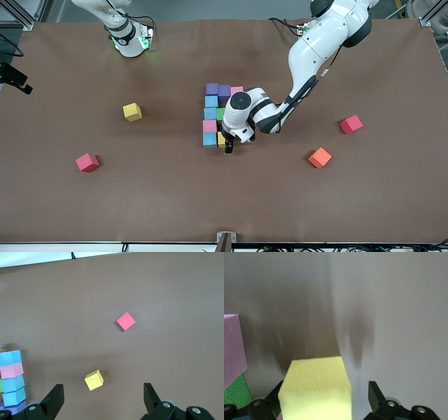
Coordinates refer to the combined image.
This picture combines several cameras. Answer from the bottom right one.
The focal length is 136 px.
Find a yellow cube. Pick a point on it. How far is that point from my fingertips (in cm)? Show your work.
Where the fingertips would meet: at (328, 388), depth ≈ 16.4 cm
Yellow cube: at (316, 388), depth ≈ 10.9 cm
Ahead = object depth - fingertip depth = 10.9 - 16.4 = -5.5 cm
Right of the fingertips ≈ -0.6 cm
Down from the fingertips ≈ -2.1 cm
Straight-line distance = sqrt(ahead^2 + right^2 + down^2) = sqrt((-5.5)^2 + (-0.6)^2 + (-2.1)^2) = 5.9 cm
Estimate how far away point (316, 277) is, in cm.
13.8
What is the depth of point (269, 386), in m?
0.17
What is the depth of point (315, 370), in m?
0.14
